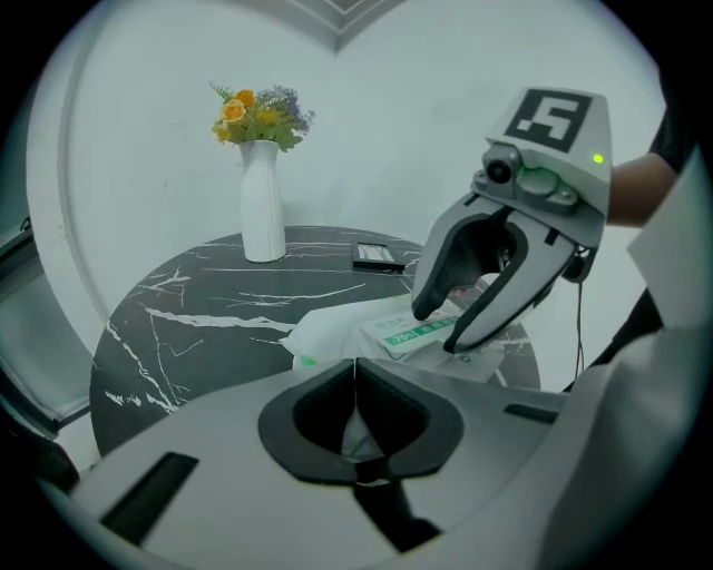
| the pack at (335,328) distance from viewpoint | 13.5 centimeters. |
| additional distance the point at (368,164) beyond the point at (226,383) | 47.8 centimeters. |
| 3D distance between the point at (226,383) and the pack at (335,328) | 11.0 centimeters. |
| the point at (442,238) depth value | 12.2 centimeters. |
